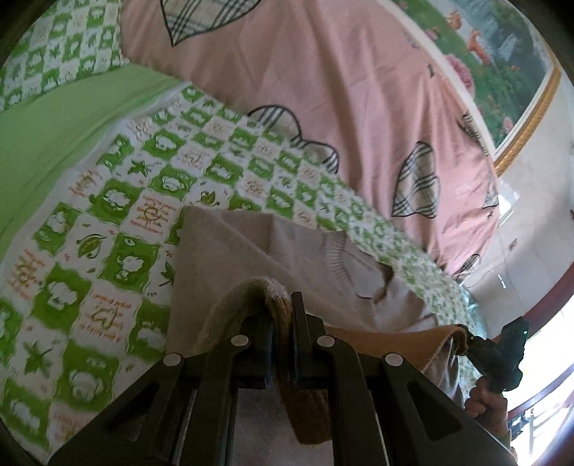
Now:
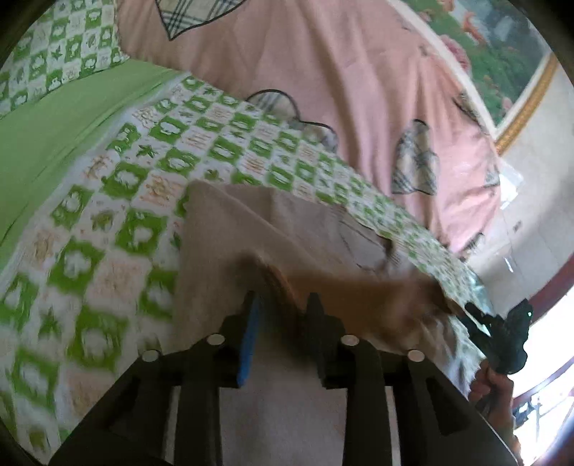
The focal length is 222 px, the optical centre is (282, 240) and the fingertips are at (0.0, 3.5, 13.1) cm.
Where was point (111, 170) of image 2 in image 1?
[100, 188]
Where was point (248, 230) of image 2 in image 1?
[246, 263]
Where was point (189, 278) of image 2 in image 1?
[183, 313]
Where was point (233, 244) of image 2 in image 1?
[229, 276]
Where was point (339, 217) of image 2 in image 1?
[340, 245]
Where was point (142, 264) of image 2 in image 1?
[131, 298]
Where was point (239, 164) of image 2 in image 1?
[238, 186]
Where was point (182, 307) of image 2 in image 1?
[175, 344]
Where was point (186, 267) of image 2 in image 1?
[179, 301]
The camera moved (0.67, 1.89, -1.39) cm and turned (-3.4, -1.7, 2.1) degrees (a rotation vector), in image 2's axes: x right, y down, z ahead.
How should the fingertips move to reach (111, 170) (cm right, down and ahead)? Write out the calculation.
Match in image 1: (100, 188)
Lens distortion: too large to triangulate
Estimated depth ~ 16.2 cm
Right of the camera ~ -16.8 cm
Down from the camera ~ -6.9 cm
From the fingertips = (right, down, depth) - fingertips = (-16.8, -6.9, 16.2) - (0.0, 3.5, 13.1) = (-16.8, -10.4, 3.1) cm
Between the fingers? no
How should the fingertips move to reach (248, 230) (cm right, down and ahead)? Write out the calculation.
Match in image 1: (246, 263)
Lens distortion: small
Corrected for the turn = (246, 263) rotated by (3.4, 1.7, -2.1) degrees = (253, 251)
Parallax in y = 251 - 230 = 21 px
Pixels from centre = 251 - 240 = 11 px
Depth = (focal length * move down - pixels from centre * move ahead) / parallax = (222 * 1.89 - 11 * (-1.39)) / 21 = (419.58 - (-15.29)) / 21 = 434.87 / 21 = 20.7 cm
Right of the camera = (x - centre x) * depth / focal length = (248 - 282) * 20.7 / 222 = -3.2 cm
Down from the camera = (y - centre y) * depth / focal length = (230 - 240) * 20.7 / 222 = -0.9 cm
From the fingertips = (right, down, depth) - fingertips = (-3.2, -0.9, 20.7) - (0.0, 3.5, 13.1) = (-3.2, -4.4, 7.6) cm
Between the fingers? no
